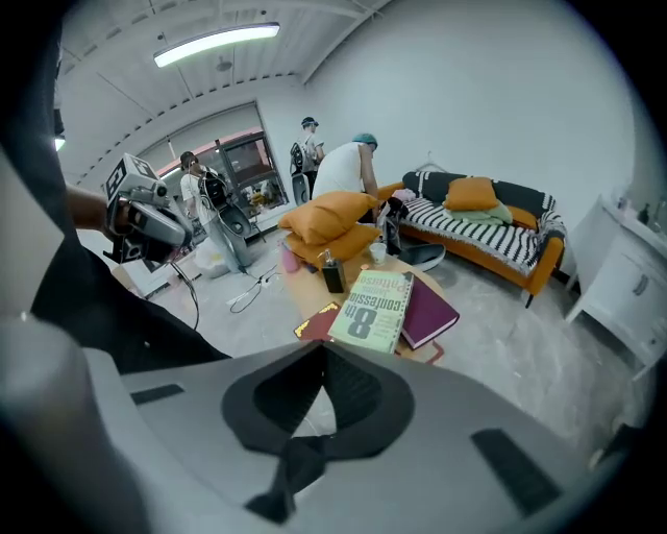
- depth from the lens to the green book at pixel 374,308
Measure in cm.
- 40.8 cm
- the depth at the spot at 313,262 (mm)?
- 711 mm
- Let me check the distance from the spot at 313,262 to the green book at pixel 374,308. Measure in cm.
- 38.2 cm
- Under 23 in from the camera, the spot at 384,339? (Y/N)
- Y
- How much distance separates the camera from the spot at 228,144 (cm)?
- 225.4 cm
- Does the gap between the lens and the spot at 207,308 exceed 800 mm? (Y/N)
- Y
